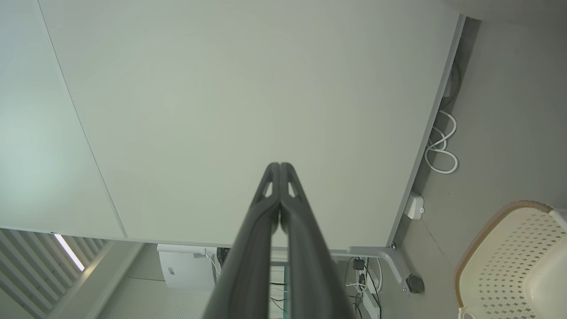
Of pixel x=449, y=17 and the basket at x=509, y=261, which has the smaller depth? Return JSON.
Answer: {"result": "basket at x=509, y=261"}
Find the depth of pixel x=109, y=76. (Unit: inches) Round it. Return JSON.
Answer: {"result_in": 25}
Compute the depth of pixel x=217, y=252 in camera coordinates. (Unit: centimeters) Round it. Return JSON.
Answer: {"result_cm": 102}
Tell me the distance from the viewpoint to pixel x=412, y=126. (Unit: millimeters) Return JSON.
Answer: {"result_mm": 687}
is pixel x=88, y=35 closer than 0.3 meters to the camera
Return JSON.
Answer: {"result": false}
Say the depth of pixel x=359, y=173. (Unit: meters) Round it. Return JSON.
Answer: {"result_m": 0.78}
